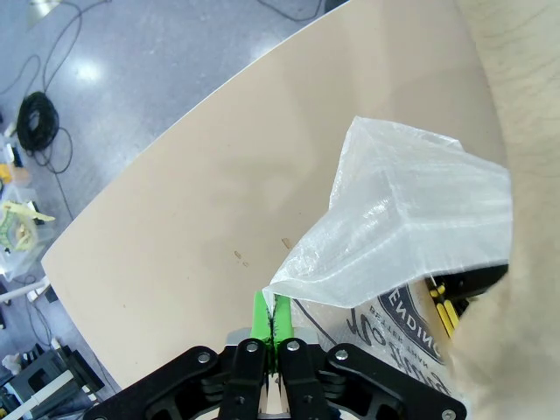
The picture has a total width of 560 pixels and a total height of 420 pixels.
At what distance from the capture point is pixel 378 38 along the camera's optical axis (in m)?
0.30

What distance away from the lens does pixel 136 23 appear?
4.029 ft

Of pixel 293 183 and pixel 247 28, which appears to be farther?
pixel 247 28

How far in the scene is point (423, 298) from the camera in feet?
0.93

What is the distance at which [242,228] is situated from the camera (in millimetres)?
355

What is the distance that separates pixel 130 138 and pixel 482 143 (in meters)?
1.37

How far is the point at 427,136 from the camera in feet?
0.98

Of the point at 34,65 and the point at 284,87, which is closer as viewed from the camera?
the point at 284,87

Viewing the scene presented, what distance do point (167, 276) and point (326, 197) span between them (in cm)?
21.7

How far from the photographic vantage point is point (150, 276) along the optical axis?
0.38m

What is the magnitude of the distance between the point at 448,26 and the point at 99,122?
149.8cm

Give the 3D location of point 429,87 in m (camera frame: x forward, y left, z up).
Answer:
(0.301, -0.172, 0.142)

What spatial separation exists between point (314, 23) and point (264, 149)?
15.9cm

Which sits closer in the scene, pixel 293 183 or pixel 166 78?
pixel 293 183

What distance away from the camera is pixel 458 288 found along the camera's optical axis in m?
0.27

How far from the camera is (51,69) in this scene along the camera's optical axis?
135.0 cm

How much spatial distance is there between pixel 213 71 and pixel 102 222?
1012mm

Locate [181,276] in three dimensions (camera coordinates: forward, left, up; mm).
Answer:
(375, 113, -74)

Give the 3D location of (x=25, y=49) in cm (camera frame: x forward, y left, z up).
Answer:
(137.4, 159.8, 107.6)

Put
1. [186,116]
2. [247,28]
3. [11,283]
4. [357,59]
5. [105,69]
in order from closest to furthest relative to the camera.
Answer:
1. [357,59]
2. [186,116]
3. [247,28]
4. [105,69]
5. [11,283]

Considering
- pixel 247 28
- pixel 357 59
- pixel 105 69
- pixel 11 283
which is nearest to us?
pixel 357 59

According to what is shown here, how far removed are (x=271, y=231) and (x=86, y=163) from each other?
1.41 m

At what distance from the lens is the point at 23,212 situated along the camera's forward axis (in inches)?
50.00
